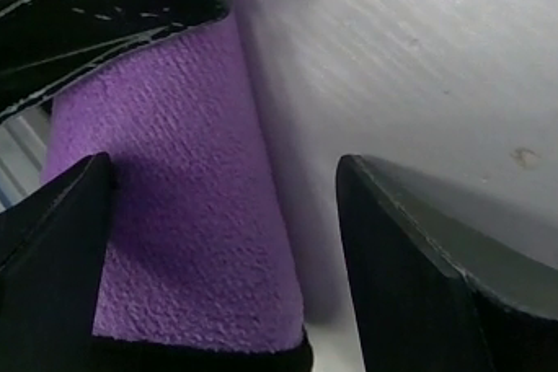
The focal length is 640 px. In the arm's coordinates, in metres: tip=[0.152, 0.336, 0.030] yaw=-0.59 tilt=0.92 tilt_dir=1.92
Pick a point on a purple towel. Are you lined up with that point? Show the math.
Purple towel: pixel (201, 310)
Going straight down, the gripper lands at: (224, 168)
Error right in the picture ≈ 0.009 m, ignoring height (the point only appears left of the landing spot because of the viewpoint)
Error up in the picture ≈ -0.028 m
Picture right, in the arm's axes = (cos(yaw), sin(yaw)) = (cos(-0.59), sin(-0.59)) = (0.831, -0.556)
Picture up, in the arm's axes = (-sin(yaw), cos(yaw)) = (0.556, 0.831)
Move = error right × picture right + error up × picture up = 0.009 × (0.831, -0.556) + (-0.028) × (0.556, 0.831) = (-0.008, -0.028) m
New position = tip + move = (0.152, 0.336) + (-0.008, -0.028) = (0.144, 0.308) m
Length of the move = √((-0.008)² + (-0.028)²) = 0.029 m
Lined up (within 0.02 m)? 0.029 ≥ 0.02, so no
